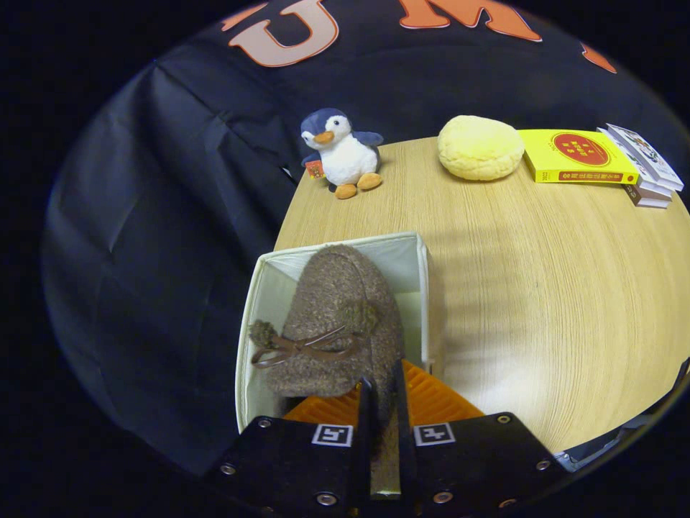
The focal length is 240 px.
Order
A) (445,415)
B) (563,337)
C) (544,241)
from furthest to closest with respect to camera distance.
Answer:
(544,241) → (563,337) → (445,415)

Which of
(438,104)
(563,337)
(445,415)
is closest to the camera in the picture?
(445,415)

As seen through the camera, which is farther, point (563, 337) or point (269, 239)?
point (269, 239)

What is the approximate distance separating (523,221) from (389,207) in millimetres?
260

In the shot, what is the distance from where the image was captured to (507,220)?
0.33m

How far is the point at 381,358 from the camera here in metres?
0.12

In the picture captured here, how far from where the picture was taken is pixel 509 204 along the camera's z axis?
0.34 meters

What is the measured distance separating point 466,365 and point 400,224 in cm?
30.2

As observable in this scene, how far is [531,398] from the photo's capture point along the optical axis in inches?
7.26

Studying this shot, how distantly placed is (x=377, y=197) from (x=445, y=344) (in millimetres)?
360

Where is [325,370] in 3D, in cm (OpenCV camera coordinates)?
(-1.3, 7.0, 11.8)

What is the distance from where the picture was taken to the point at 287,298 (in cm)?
28.8

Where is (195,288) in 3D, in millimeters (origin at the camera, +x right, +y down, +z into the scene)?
(-488, 98, 649)

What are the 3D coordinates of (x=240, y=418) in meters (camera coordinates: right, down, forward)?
(-0.126, 0.193, 0.181)

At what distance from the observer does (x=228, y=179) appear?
747 mm

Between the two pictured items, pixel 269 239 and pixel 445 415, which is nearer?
pixel 445 415

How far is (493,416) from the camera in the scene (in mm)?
56

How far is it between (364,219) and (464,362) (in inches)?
13.93

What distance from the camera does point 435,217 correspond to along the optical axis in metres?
0.40

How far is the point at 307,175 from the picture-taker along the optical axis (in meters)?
0.66

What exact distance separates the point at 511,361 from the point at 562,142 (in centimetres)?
52.2

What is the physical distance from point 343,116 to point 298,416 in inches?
20.19

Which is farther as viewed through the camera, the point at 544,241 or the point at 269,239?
the point at 269,239
